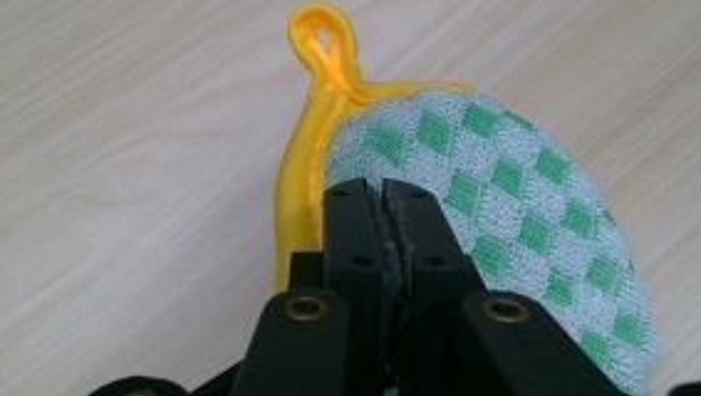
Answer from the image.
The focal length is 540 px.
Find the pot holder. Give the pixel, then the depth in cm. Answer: (511, 199), 14.9cm
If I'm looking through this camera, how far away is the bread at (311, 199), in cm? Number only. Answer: Not in frame
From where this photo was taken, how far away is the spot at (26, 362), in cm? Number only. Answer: 17.2
